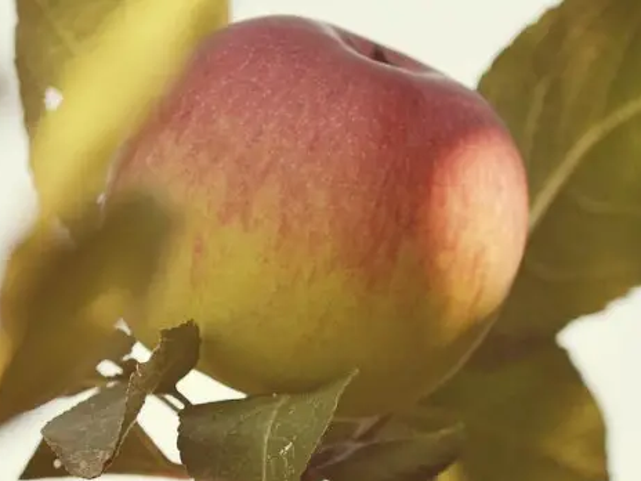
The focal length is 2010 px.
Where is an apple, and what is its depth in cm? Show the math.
Location: (328, 214)
Endpoints: (171, 87), (481, 339)
Apparent size = sqrt((481 - 171)^2 + (339 - 87)^2) = 400 px
Physical size ≈ 7.1 cm
Distance from the camera = focal length * physical size / apparent size = 2010 * 7.1 / 400 = 35.7 cm
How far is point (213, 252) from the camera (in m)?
0.351
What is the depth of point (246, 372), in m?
0.356
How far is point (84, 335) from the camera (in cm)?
22.0
